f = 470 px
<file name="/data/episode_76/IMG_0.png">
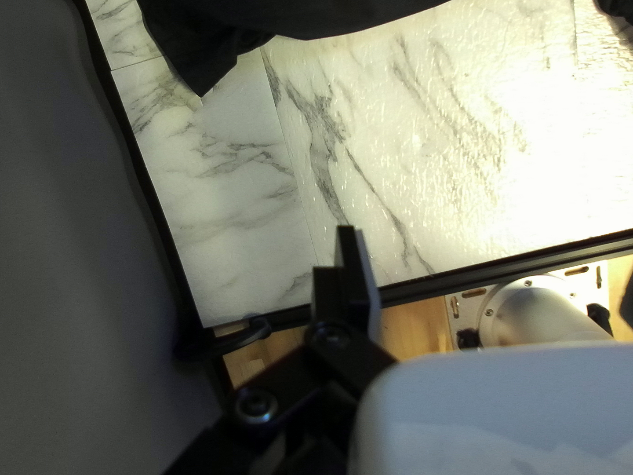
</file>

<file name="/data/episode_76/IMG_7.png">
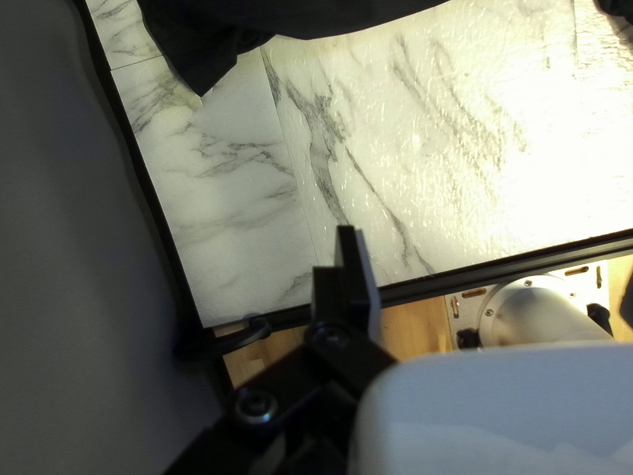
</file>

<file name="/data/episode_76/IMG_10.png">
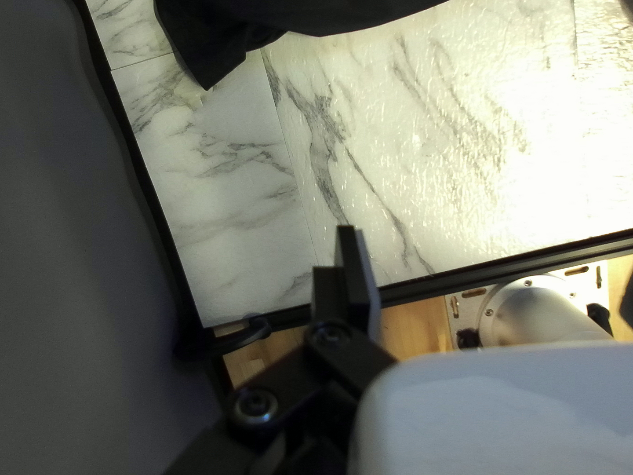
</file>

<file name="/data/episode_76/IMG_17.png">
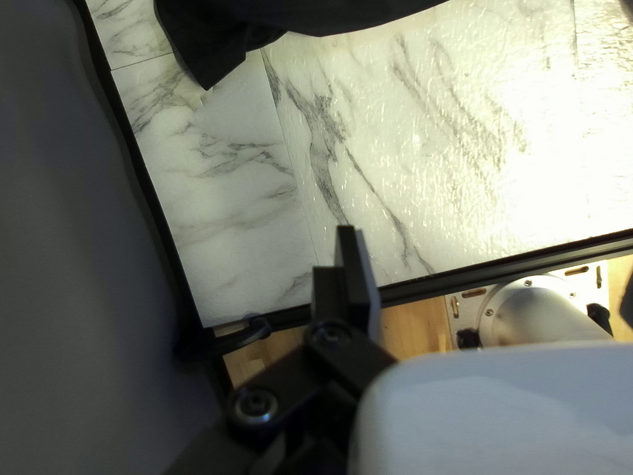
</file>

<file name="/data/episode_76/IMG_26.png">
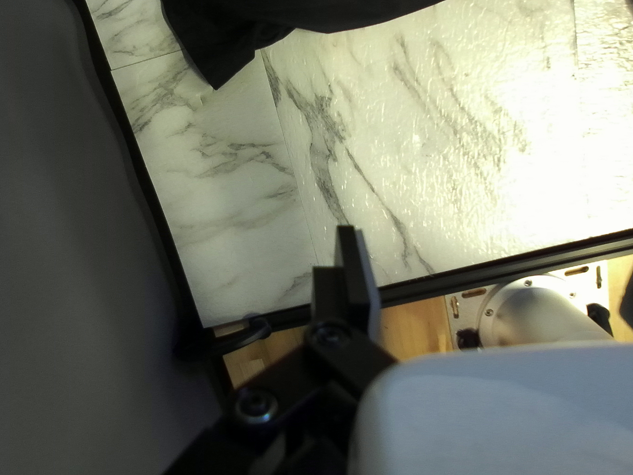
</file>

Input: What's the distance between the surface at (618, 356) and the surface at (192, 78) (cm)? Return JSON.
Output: {"value_cm": 48.6}
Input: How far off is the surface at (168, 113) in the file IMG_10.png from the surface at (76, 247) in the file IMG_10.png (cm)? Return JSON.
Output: {"value_cm": 18.0}
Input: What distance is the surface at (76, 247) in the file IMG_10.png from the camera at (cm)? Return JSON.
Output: {"value_cm": 40.5}
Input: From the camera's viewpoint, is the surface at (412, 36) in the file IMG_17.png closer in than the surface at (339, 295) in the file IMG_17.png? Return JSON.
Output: {"value": false}
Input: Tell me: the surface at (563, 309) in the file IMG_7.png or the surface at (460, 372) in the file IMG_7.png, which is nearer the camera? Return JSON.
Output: {"value": "surface at (460, 372) in the file IMG_7.png"}
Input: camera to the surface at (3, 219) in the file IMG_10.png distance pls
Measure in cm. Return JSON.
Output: {"value_cm": 33.1}
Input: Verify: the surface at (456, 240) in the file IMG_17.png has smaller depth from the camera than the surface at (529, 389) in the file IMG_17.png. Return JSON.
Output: {"value": false}
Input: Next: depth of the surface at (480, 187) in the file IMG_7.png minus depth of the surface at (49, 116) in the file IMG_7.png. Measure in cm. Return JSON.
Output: {"value_cm": 13.5}
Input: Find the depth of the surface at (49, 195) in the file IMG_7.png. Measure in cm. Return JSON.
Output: {"value_cm": 38.3}
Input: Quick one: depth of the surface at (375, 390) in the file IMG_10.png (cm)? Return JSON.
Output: {"value_cm": 8.0}
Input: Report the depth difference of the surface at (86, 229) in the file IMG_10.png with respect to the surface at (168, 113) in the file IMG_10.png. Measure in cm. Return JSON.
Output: {"value_cm": -8.2}
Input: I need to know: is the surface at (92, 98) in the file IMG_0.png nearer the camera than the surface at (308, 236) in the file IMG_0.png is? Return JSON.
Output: {"value": true}
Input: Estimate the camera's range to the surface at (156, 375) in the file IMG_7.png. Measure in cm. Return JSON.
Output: {"value_cm": 49.5}
